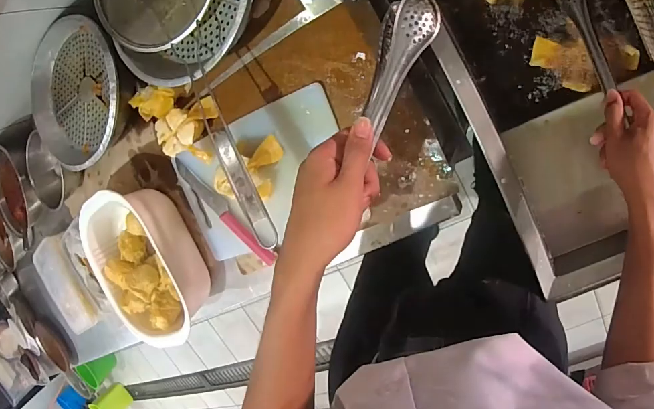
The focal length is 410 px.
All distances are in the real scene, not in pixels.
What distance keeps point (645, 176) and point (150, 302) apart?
0.766 m

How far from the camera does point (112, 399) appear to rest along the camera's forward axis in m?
2.618

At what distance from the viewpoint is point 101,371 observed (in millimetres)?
2412

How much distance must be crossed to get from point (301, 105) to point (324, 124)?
0.134ft

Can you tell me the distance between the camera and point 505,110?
55.1cm

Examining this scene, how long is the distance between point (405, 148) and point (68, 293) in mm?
825

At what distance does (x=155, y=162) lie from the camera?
66.1 centimetres

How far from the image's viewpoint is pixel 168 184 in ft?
2.159

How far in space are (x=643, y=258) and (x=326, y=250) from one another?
1.036 feet

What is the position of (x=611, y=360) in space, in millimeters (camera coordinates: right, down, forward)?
(304, 172, 344)

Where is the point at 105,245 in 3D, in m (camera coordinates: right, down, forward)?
(-0.428, 0.074, 0.702)

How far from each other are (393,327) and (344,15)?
0.395m

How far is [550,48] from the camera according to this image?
1.610ft

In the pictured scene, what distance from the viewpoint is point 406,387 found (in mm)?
317

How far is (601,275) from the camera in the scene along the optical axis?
478 mm

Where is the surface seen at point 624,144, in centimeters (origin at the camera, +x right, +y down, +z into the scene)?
(30.5, -6.6, 34.0)

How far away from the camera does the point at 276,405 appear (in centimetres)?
35.5

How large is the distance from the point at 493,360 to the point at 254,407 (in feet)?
0.750
